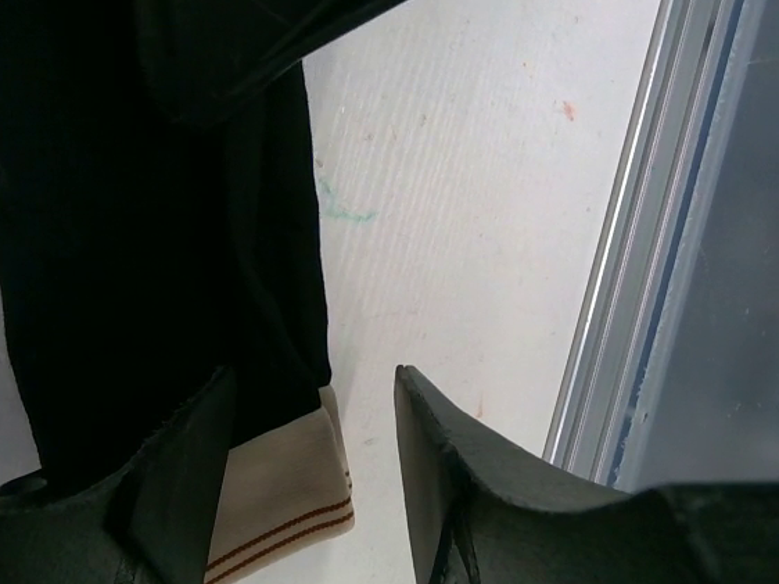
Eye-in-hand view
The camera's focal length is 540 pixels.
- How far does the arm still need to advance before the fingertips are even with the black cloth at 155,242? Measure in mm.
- ~12 millimetres
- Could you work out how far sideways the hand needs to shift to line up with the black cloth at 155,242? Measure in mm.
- 36 millimetres to the left
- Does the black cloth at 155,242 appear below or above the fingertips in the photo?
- above
